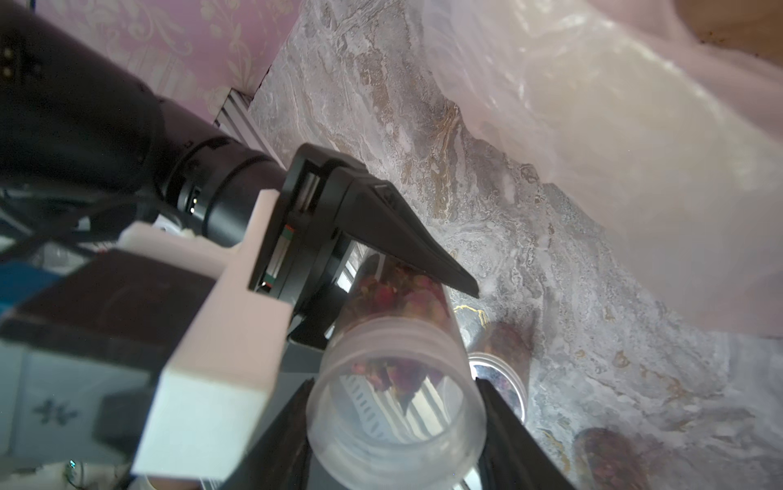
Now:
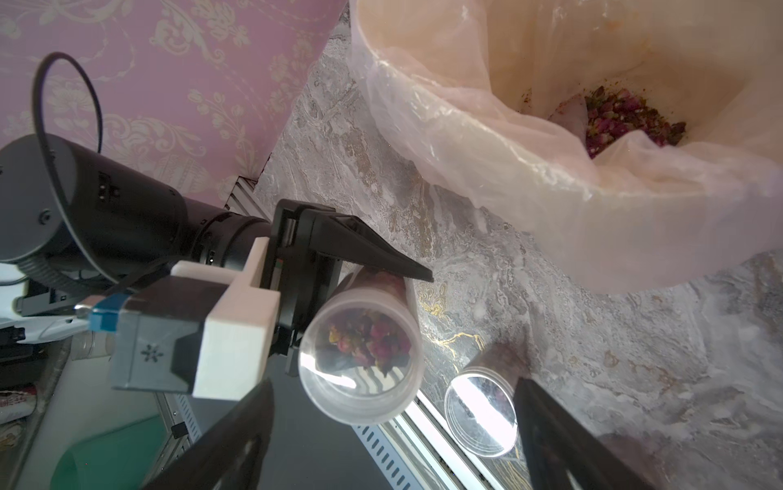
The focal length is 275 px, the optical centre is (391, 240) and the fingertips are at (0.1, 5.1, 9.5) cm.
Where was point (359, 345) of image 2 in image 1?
[378, 369]
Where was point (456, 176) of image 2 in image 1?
[544, 137]
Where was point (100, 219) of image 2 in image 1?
[3, 112]
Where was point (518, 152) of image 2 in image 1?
[724, 118]
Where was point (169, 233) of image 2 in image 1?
[136, 149]
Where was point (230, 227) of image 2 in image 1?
[226, 161]
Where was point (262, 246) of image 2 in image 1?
[269, 205]
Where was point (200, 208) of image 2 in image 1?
[185, 121]
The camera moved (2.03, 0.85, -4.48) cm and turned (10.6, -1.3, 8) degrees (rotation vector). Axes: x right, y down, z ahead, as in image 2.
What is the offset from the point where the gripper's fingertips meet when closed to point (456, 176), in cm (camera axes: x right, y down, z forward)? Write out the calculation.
Match in image 1: (544, 137)
Lens distortion: small
Without the rotation = (544, 137) rotated by (-10.6, 1.3, -8) degrees = (532, 171)
Disparity in x = 532 - 456 = 76 px
Pixels from centre = 532 - 391 = 141 px
Depth = (focal length × move right - pixels from centre × move ahead) / disparity = (275 × 2.03 - 141 × (-4.48)) / 76 = (558.25 - (-631.68)) / 76 = 1189.93 / 76 = 15.7 cm
Right of the camera ≈ 3.7 cm
Down from the camera ≈ -3.4 cm
Offset = (right, down, depth) - fingertips = (3.7, -3.4, 15.7) - (0.1, 5.1, 9.5) = (3.6, -8.5, 6.2) cm
Would the fingertips close on that exact spot? no
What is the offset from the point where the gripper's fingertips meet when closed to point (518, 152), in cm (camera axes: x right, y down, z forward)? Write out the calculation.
Match in image 1: (724, 118)
Lens distortion: small
Without the rotation = (724, 118) rotated by (-10.6, 1.3, -8) degrees = (698, 130)
Disparity in x = 698 - 518 = 180 px
Pixels from centre = 698 - 391 = 307 px
Depth = (focal length × move right - pixels from centre × move ahead) / disparity = (275 × 2.03 - 307 × (-4.48)) / 180 = (558.25 - (-1375.36)) / 180 = 1933.61 / 180 = 10.7 cm
Right of the camera ≈ 5.0 cm
Down from the camera ≈ -3.2 cm
Offset = (right, down, depth) - fingertips = (5.0, -3.2, 10.7) - (0.1, 5.1, 9.5) = (4.9, -8.3, 1.2) cm
Would the fingertips close on that exact spot? no
